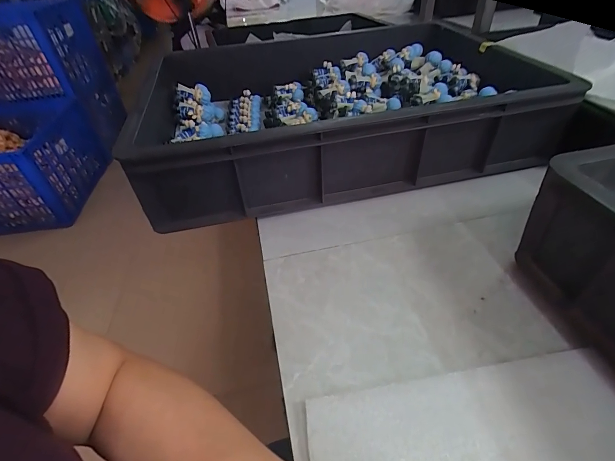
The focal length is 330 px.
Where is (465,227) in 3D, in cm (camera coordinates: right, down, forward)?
(19.9, -0.4, 41.5)

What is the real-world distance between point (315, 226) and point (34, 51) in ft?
7.27

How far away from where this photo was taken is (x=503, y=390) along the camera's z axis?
10.47 inches

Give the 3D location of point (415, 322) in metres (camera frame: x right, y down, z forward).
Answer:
(0.105, 0.090, 0.321)

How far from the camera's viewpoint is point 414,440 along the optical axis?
24.2 cm

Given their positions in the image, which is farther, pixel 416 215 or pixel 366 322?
pixel 416 215

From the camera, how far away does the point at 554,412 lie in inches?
10.04

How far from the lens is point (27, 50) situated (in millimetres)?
1771

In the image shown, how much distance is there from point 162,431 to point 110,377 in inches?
2.54

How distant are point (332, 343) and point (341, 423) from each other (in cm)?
7.1

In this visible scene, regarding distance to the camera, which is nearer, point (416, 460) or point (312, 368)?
point (416, 460)

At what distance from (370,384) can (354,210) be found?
23.8cm

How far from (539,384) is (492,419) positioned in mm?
55

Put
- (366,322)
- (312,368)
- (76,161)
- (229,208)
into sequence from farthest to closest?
(76,161) → (229,208) → (366,322) → (312,368)

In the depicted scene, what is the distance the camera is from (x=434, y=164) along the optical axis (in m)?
0.46

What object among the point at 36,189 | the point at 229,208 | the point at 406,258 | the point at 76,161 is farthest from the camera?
the point at 76,161

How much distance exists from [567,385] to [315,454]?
8.29 inches

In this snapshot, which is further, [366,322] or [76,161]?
[76,161]

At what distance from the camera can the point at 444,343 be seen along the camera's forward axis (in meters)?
0.30

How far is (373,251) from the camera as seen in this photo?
396 millimetres

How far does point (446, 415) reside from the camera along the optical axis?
25.4cm

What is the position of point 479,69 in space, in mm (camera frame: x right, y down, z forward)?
(311, -290, 594)

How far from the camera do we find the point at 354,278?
1.205 ft
